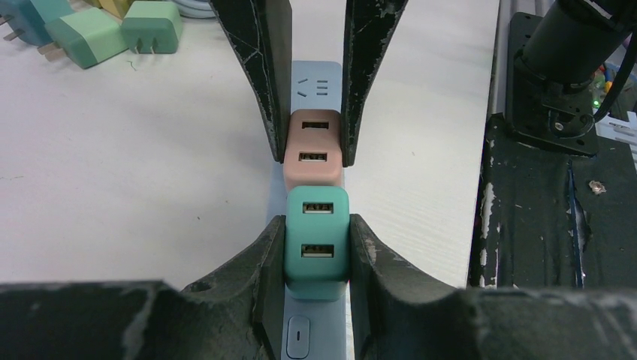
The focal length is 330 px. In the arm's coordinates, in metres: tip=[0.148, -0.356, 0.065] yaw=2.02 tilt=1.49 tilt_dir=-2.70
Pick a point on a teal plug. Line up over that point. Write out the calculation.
Teal plug: pixel (317, 220)
Going straight down, the gripper lands at: (319, 221)
Error right in the image ≈ -0.001 m
Error up in the image ≈ -0.009 m
Image right, in the arm's axes = (cos(yaw), sin(yaw)) = (cos(2.02), sin(2.02)) = (-0.434, 0.901)
Image up, in the arm's axes = (-sin(yaw), cos(yaw)) = (-0.901, -0.434)
Move = error right * image right + error up * image up = -0.001 * (-0.434, 0.901) + (-0.009) * (-0.901, -0.434) = (0.009, 0.003) m
New position = tip + move = (0.148, -0.356) + (0.009, 0.003) = (0.157, -0.353) m
Distance to move = sqrt(0.009^2 + 0.003^2) = 0.009 m
Lined up already (within 0.02 m)? 0.009 < 0.02, so yes
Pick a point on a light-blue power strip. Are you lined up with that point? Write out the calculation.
Light-blue power strip: pixel (315, 334)
Going straight down, the gripper lands at: (319, 221)
Error right in the image ≈ -0.001 m
Error up in the image ≈ -0.044 m
Image right, in the arm's axes = (cos(yaw), sin(yaw)) = (cos(2.02), sin(2.02)) = (-0.434, 0.901)
Image up, in the arm's axes = (-sin(yaw), cos(yaw)) = (-0.901, -0.434)
Move = error right * image right + error up * image up = -0.001 * (-0.434, 0.901) + (-0.044) * (-0.901, -0.434) = (0.040, 0.018) m
New position = tip + move = (0.148, -0.356) + (0.040, 0.018) = (0.188, -0.338) m
Distance to move = sqrt(0.040^2 + 0.018^2) = 0.044 m
Lined up (within 0.02 m)? 0.044 >= 0.02, so no
